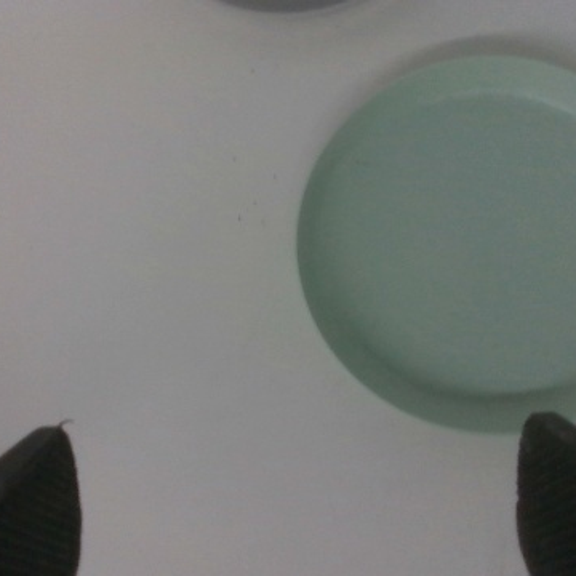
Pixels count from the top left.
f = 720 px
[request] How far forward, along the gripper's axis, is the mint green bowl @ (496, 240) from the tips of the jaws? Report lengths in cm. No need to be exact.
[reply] ~25 centimetres
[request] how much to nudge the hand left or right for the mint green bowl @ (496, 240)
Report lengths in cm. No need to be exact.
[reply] Right: 11 centimetres
